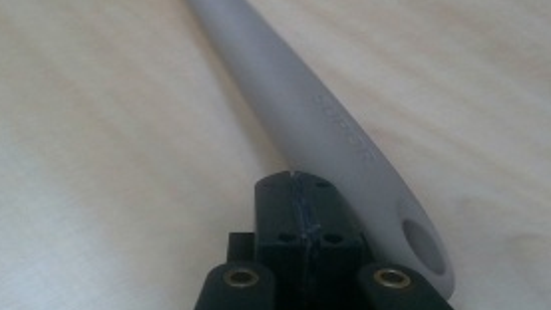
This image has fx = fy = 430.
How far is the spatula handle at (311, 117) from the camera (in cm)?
9.7
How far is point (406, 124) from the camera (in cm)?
12.7
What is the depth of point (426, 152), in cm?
12.3
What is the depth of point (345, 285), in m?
0.076
